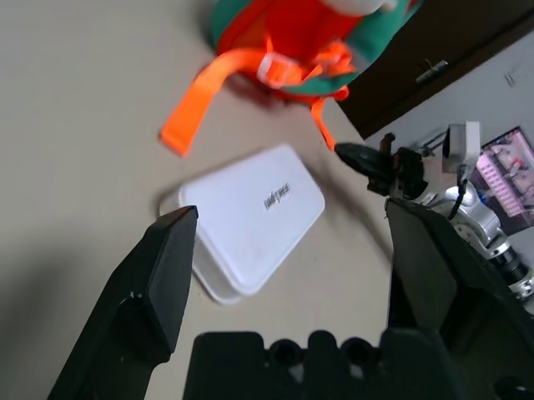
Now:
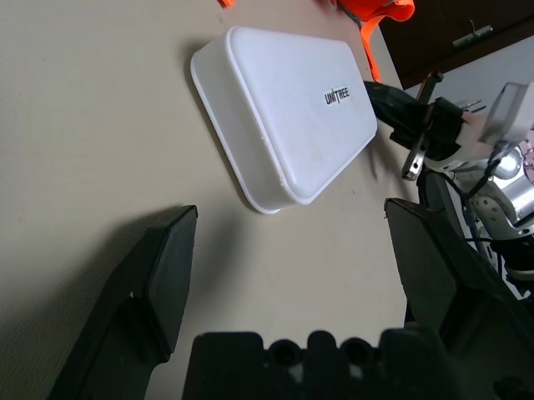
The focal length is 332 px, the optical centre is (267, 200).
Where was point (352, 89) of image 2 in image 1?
[294, 182]
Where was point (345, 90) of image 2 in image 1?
[286, 186]
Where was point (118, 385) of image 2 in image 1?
on the gripper
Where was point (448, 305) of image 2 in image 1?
on the gripper
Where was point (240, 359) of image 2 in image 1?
on the gripper
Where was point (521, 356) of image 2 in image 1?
on the gripper
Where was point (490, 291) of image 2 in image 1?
on the gripper
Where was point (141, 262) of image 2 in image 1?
on the gripper
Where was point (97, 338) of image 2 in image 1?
on the gripper
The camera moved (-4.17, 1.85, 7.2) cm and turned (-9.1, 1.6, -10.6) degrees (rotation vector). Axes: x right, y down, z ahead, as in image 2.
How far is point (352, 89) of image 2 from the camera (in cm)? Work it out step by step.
Match in image 1: (294, 182)
Lens distortion: small
With the camera's turn undone = (294, 182) rotated by (9.1, -1.6, 10.6) degrees = (293, 133)
Parallax in x = 293 - 352 = -59 px
Pixels from centre = 293 - 267 = 26 px
Depth = (focal length * move right - pixels from centre * move ahead) / parallax = (332 * (-4.17) - 26 * 7.2) / (-59) = (-1384.44 - 187.2) / (-59) = -1571.64 / (-59) = 26.6 cm
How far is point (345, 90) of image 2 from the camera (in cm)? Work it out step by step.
Match in image 1: (286, 186)
Lens distortion: small
With the camera's turn undone = (286, 186) rotated by (9.1, -1.6, 10.6) degrees = (284, 136)
Parallax in x = 284 - 345 = -61 px
Pixels from centre = 284 - 267 = 17 px
Depth = (focal length * move right - pixels from centre * move ahead) / parallax = (332 * (-4.17) - 17 * 7.2) / (-61) = (-1384.44 - 122.4) / (-61) = -1506.84 / (-61) = 24.7 cm
